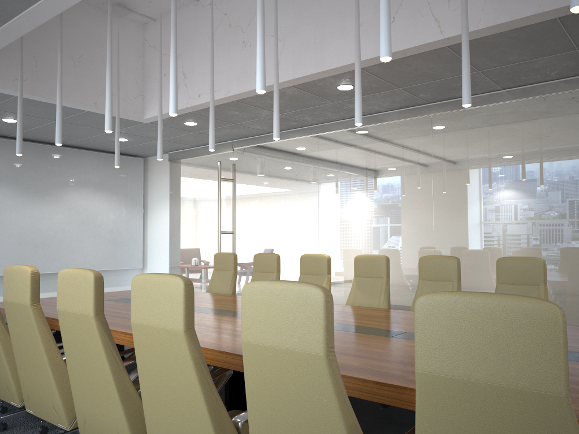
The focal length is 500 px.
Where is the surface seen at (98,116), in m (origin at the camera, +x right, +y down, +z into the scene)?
(-2.95, -1.55, 7.76)

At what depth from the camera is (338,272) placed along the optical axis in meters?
8.05

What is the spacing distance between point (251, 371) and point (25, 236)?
28.3ft

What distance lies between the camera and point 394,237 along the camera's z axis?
7440mm

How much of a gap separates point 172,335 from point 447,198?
5382 mm

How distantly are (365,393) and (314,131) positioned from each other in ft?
21.1

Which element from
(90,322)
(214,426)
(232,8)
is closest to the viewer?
(214,426)

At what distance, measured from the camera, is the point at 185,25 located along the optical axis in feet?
23.9

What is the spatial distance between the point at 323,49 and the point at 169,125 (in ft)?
11.7

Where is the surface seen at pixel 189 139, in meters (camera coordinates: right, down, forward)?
(-1.90, -1.47, 9.51)

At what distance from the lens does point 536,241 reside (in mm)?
6215

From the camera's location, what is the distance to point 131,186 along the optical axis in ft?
36.4

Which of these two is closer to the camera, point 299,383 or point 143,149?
point 299,383

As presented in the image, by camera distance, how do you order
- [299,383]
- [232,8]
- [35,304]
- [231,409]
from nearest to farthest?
[299,383]
[35,304]
[231,409]
[232,8]

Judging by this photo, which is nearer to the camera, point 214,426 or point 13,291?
point 214,426

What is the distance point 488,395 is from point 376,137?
21.4 feet

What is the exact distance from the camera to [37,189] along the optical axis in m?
9.50

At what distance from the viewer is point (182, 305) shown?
2353mm

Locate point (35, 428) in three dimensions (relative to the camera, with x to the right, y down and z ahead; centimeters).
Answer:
(-214, 178, 423)

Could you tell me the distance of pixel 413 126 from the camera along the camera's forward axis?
7.32 m

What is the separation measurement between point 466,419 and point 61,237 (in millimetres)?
9704

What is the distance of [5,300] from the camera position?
3597mm

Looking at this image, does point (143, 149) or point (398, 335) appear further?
point (143, 149)
